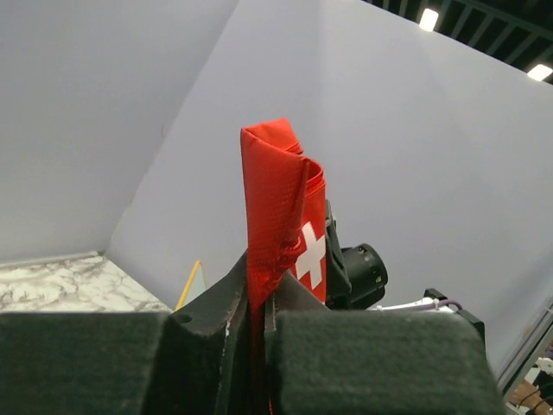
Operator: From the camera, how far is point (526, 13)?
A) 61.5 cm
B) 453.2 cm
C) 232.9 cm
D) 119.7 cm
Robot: C) 232.9 cm
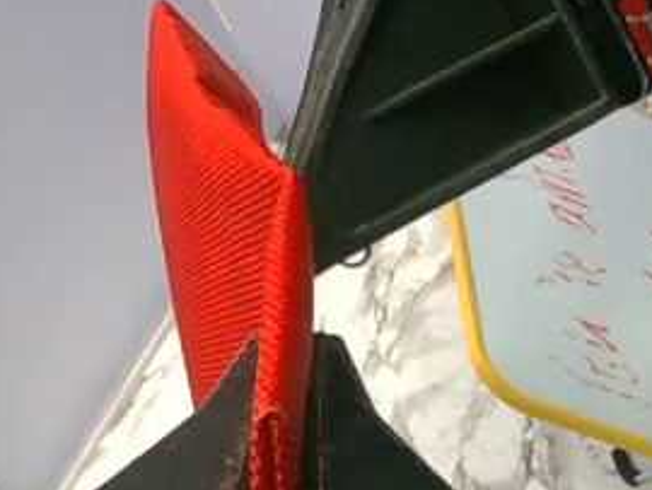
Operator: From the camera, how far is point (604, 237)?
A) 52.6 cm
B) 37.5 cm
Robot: A) 52.6 cm
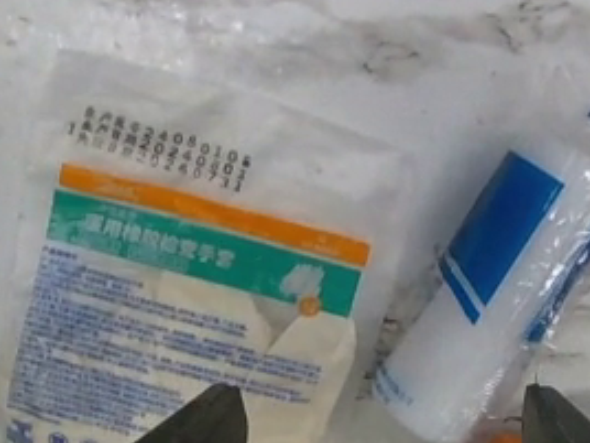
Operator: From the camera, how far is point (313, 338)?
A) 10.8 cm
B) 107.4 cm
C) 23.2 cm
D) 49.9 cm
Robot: C) 23.2 cm
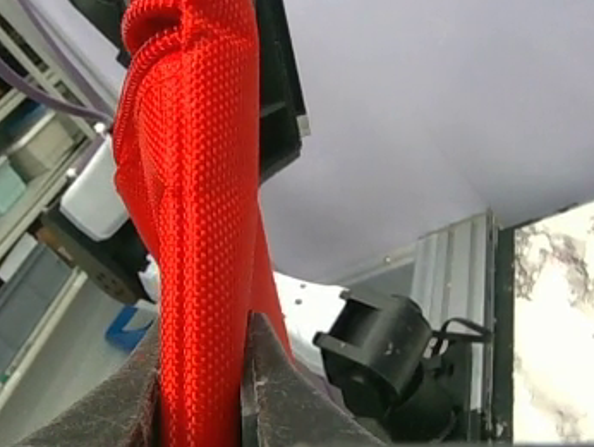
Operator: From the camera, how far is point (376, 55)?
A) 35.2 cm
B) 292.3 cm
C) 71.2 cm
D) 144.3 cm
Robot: C) 71.2 cm
